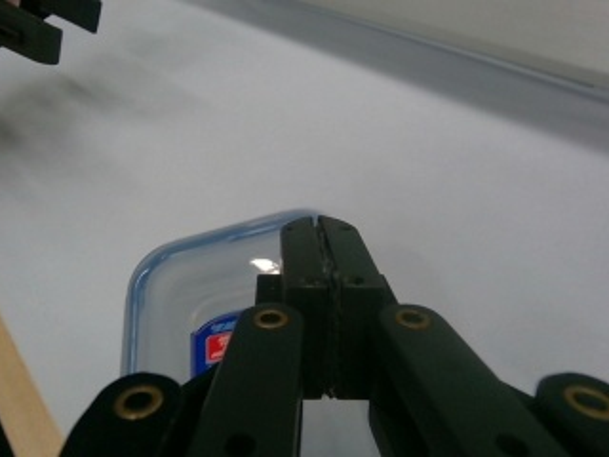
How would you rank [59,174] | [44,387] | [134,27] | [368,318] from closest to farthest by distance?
[368,318]
[44,387]
[59,174]
[134,27]

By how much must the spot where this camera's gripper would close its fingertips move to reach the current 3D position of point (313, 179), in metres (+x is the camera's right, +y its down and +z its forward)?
(0.003, -0.035, 0.135)

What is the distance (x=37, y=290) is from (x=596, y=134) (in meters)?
0.329

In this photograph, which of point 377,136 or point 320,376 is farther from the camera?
point 377,136

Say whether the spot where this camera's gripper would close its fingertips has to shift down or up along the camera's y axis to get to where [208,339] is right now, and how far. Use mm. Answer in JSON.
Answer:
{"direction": "down", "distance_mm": 33}

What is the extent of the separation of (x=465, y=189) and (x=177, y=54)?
26.7cm

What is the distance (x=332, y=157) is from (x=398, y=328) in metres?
0.194

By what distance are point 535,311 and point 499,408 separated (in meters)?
0.152

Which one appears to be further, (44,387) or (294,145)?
(294,145)

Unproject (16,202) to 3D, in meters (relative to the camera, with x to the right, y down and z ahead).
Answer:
(-0.212, -0.019, 0.290)

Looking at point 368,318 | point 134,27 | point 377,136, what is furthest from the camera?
point 134,27

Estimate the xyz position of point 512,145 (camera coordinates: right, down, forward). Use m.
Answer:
(0.113, -0.045, 0.231)

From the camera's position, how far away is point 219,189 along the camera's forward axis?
0.259 m

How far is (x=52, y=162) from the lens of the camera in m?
0.306

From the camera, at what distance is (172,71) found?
1.113ft

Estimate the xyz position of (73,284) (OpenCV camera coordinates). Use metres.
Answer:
(-0.140, 0.034, 0.241)

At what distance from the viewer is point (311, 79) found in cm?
29.8

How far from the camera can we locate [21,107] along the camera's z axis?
0.356 m

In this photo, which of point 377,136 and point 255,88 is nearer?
point 377,136

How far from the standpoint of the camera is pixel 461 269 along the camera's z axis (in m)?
0.200

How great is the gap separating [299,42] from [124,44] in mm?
176

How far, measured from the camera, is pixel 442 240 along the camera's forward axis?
8.26 inches

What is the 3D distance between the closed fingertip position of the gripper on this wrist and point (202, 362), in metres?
0.059

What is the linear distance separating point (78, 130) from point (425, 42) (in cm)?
27.0

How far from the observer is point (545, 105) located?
24.1cm

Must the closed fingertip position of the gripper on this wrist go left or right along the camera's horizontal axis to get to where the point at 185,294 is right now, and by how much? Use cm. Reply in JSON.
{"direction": "left", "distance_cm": 5.1}

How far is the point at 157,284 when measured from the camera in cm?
16.9
